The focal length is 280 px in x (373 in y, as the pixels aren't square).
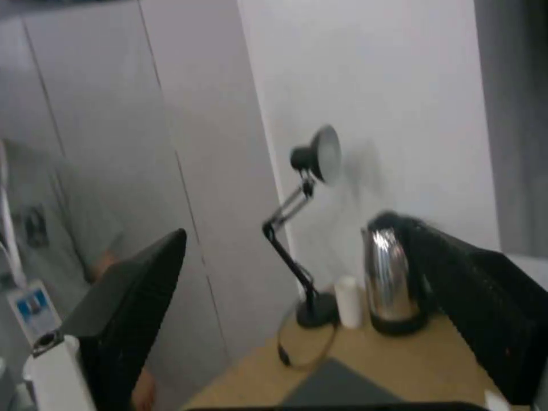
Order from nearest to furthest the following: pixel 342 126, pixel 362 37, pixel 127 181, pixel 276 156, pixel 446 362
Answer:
pixel 446 362 → pixel 362 37 → pixel 342 126 → pixel 127 181 → pixel 276 156

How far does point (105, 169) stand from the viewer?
1009mm

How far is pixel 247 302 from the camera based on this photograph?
125.6 centimetres

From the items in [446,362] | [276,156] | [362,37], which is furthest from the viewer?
[276,156]

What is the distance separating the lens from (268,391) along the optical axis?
709 mm

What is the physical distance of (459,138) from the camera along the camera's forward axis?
0.610 meters

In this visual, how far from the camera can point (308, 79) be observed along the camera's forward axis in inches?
37.18

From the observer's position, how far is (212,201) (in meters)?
1.164

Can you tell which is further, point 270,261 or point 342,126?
point 270,261

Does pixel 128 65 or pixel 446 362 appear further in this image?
pixel 128 65

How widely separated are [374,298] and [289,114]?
59.7 cm

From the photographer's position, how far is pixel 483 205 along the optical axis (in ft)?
1.991

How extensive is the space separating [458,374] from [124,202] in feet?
3.589

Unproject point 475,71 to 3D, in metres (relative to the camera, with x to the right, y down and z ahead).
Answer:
(0.404, -0.205, 0.552)

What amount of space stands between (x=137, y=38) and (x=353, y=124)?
2.646 feet

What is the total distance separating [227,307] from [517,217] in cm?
101.9

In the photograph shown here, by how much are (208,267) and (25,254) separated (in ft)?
1.962

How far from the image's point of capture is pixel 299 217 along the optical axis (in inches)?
47.71

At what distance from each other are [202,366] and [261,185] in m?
0.649

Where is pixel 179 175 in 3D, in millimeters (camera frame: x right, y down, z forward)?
(-378, -93, 1098)

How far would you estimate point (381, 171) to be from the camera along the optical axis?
80.6cm

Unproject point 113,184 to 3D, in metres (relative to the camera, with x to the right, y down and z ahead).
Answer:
(-0.598, -0.064, 1.022)

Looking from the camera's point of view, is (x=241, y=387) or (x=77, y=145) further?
(x=77, y=145)
